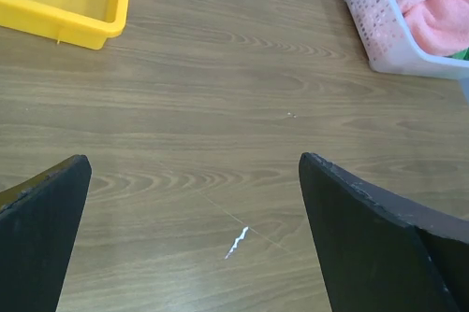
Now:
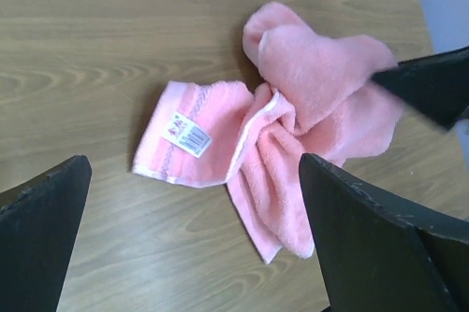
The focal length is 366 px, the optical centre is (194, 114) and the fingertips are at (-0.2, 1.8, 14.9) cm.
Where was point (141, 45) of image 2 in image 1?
[222, 157]
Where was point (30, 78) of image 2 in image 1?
[138, 180]
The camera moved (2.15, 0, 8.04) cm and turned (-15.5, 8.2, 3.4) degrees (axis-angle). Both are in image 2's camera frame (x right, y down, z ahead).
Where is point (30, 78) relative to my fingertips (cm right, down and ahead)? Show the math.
In image 1: (138, 180)
Lens distortion: small
Corrected for the turn = (138, 180) rotated by (15.5, -8.2, -3.4) degrees = (85, 85)
Shift in x = 85 - 30 = 55 px
Pixels from centre = 85 - 194 = -109 px
Depth = (focal length · move right - pixels from centre · move ahead) / shift = (366 · 2.15 - (-109) · 8.04) / 55 = (786.9 - (-876.36)) / 55 = 1663.26 / 55 = 30.2 cm
Right of the camera = (x - centre x) · depth / focal length = (30 - 194) · 30.2 / 366 = -13.5 cm
Down from the camera = (y - centre y) · depth / focal length = (78 - 114) · 30.2 / 366 = -3.0 cm
From the fingertips = (right, down, depth) - fingertips = (-13.5, -3.0, 30.2) - (-0.2, 1.8, 14.9) = (-13.3, -4.8, 15.3) cm
Would closing now pinch that exact spot? no
